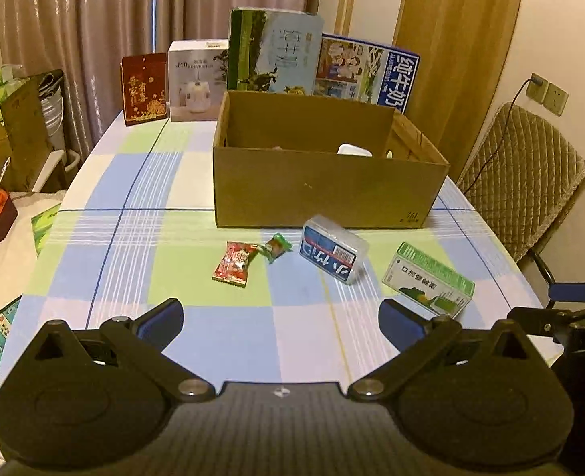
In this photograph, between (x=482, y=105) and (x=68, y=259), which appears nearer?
(x=68, y=259)

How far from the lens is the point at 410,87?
0.704 meters

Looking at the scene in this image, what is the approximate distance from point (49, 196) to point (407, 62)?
119.1 cm

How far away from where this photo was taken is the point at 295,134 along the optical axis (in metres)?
0.559

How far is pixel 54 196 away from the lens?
30.24 inches

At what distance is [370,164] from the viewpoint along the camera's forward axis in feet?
1.230

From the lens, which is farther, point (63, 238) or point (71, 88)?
point (71, 88)

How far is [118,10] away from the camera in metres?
0.981

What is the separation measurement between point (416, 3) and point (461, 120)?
49.2 cm

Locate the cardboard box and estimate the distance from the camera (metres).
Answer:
[321, 187], 0.392 metres

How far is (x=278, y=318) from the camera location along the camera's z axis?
336mm

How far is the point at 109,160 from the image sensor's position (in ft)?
1.653

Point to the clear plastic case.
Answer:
(333, 253)

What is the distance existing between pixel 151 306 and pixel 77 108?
157.8 cm

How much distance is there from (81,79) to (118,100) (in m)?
0.272

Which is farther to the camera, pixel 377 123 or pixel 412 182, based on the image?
pixel 377 123

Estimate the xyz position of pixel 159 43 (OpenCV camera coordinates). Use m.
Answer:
(-0.663, -0.975, 1.160)

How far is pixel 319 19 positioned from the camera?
530 millimetres

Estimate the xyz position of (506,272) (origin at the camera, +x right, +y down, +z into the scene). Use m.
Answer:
(0.388, 0.065, 0.438)
